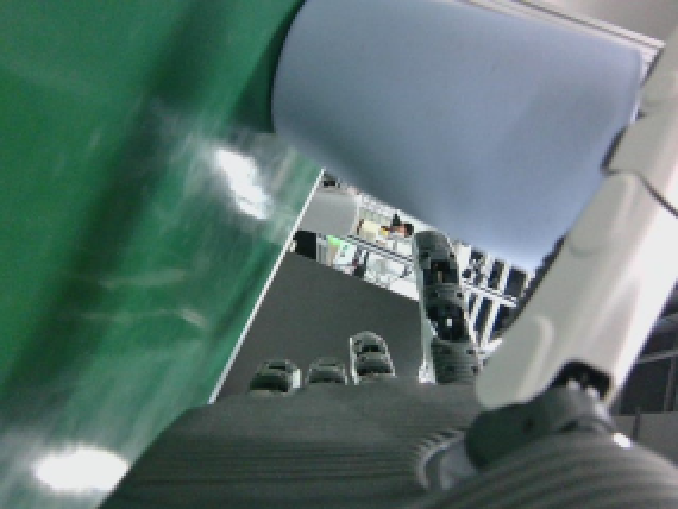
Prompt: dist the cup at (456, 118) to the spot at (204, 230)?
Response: about 7.3 cm

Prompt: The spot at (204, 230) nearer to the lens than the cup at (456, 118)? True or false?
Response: false

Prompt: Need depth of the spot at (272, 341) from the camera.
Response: about 57.4 cm

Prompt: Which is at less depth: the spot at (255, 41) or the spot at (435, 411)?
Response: the spot at (435, 411)

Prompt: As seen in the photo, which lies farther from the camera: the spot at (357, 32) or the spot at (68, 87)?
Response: the spot at (357, 32)

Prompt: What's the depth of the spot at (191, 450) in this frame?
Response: about 7.9 cm

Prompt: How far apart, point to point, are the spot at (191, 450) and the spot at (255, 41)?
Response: about 9.0 cm

